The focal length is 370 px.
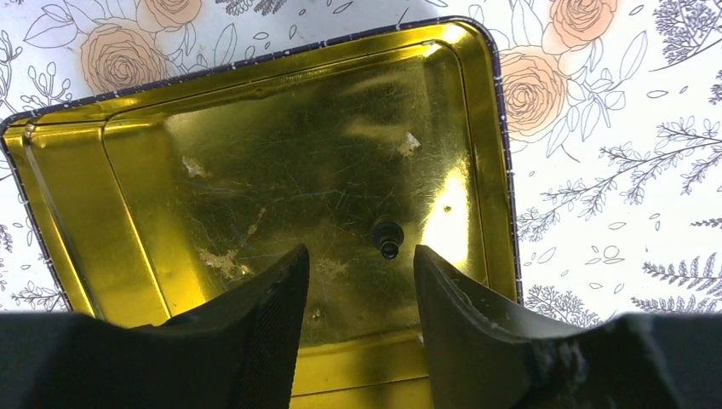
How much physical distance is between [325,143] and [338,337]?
0.340 ft

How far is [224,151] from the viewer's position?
0.562 ft

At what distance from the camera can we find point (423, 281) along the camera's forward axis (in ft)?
0.41

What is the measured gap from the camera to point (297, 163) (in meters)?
0.17

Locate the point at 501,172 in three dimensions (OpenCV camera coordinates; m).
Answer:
(0.048, -0.013, 0.129)

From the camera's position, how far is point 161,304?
0.19 m

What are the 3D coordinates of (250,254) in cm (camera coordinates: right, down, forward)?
(-5.7, 2.3, 18.5)

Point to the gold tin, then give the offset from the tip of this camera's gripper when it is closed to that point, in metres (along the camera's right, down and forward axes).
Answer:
(255, 153), offset (-0.050, -0.044, 0.022)

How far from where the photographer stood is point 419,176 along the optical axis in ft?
0.56

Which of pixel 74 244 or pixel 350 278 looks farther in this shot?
pixel 350 278

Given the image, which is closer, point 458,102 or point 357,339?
point 458,102

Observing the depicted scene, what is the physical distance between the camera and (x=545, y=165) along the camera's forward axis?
173mm

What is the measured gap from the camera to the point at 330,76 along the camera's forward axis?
0.16 m

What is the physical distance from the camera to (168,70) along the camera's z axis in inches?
6.55

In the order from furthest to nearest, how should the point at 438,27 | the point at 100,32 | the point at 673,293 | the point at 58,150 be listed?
the point at 673,293, the point at 100,32, the point at 58,150, the point at 438,27

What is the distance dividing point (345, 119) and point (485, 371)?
127 millimetres

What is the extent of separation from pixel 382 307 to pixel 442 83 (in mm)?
113

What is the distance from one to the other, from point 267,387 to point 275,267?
1.58 inches
